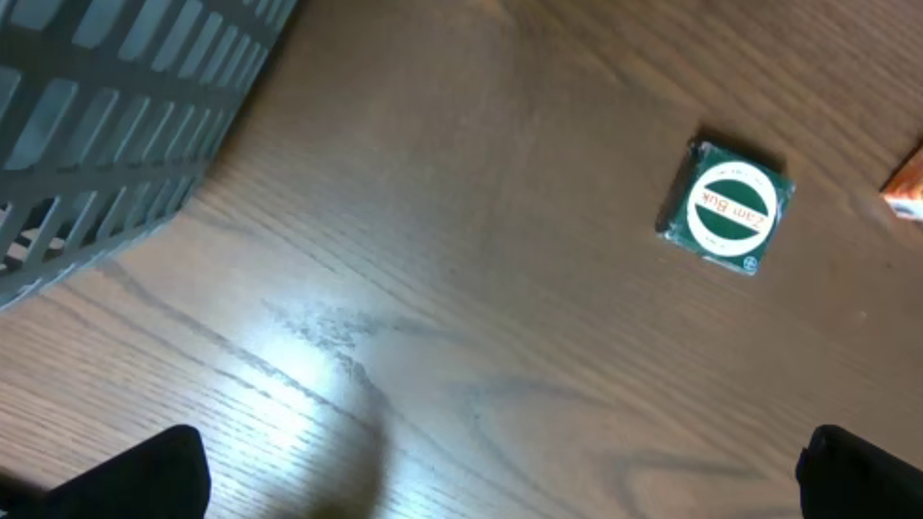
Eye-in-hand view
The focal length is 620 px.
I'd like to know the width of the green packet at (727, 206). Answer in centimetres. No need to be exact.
6 centimetres

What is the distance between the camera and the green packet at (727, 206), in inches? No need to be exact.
14 inches

